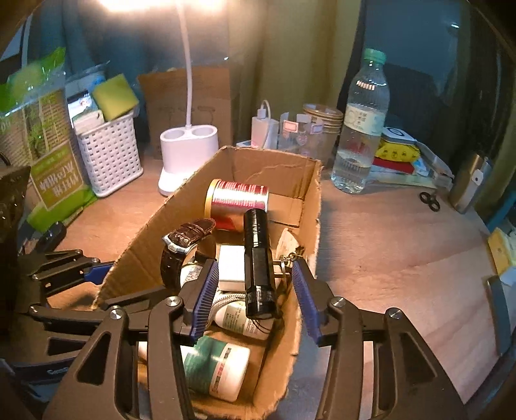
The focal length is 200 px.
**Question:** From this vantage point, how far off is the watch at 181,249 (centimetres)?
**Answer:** 13.1 cm

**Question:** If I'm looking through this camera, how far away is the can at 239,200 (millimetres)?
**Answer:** 184 mm

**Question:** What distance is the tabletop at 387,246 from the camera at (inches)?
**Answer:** 8.8 in

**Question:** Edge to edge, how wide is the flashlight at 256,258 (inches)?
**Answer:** 0.7 in

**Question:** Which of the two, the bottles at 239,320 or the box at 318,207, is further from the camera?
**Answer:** the box

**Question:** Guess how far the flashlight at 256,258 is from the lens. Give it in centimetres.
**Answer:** 13.4 cm

